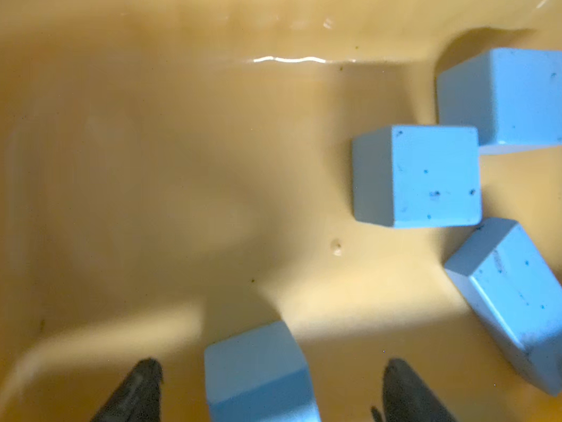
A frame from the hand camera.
1. Which half of the frame is the better place to drop a tool that must not touch the part of the bin near 91,46, right or left?
right
2. If I rotate the picture 270 degrees clockwise, is the gripper above or below the cube near 501,276?
below
3. To put the cube near 501,276 dead centre, is aiming the camera a bit more to the left the correct fix?
no
